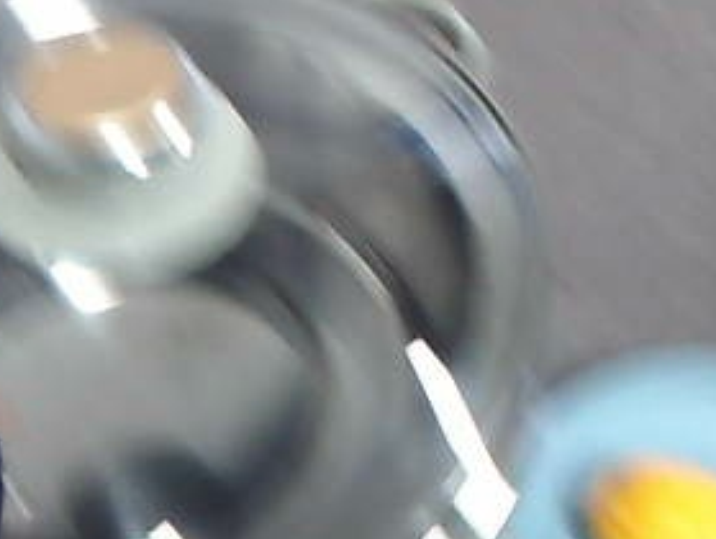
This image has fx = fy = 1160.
> Work out how far the spot at pixel (601, 121) is from the camera's viewpoint. (Unit: centimetres)
54.9
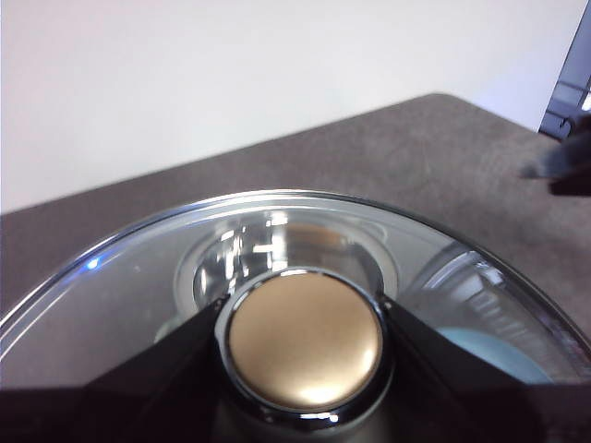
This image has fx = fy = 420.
> Work out how far the spot at pixel (509, 366) is from the camera's viewpoint. (Unit: centimetres)
15.1
